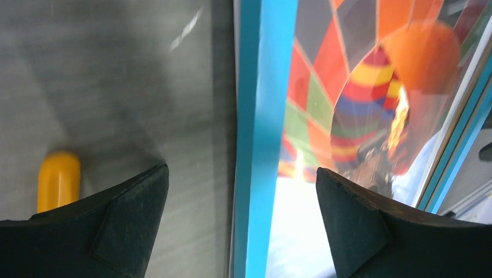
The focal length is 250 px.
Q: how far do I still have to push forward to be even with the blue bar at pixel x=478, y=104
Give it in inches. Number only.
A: 6.0
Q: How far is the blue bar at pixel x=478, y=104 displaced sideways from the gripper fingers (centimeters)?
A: right by 29.5
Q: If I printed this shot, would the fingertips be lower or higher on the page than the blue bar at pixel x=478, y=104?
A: lower
